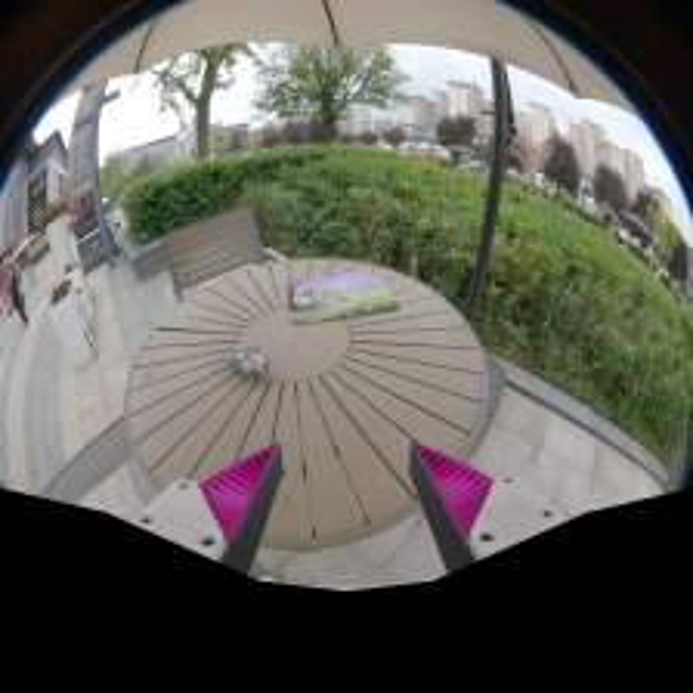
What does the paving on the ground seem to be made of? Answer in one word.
Stone

Using depth, how far is point (335, 416) from point (279, 218)?
8.6ft

Give the 3D distance separating point (180, 230) and point (363, 524).
4.4ft

Could you tell me how far apart point (137, 323) and the spot @ (249, 363) really are?
7.5ft

In terms of distance from the camera, by what margin does point (137, 323) exceed point (363, 524)?
5.3ft

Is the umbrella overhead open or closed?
Open

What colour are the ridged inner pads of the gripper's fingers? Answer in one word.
Magenta

